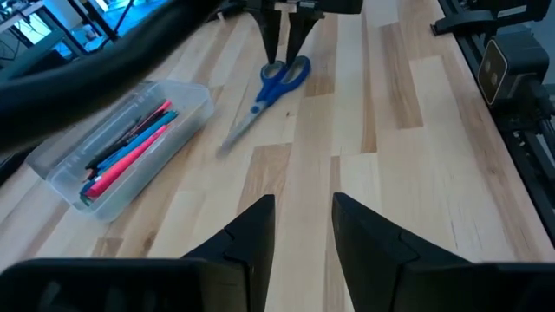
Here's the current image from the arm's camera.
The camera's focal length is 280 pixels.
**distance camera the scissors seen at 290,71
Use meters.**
0.393 m

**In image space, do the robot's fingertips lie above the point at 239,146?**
No

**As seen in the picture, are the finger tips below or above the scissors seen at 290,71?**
Below

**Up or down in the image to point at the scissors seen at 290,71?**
Up

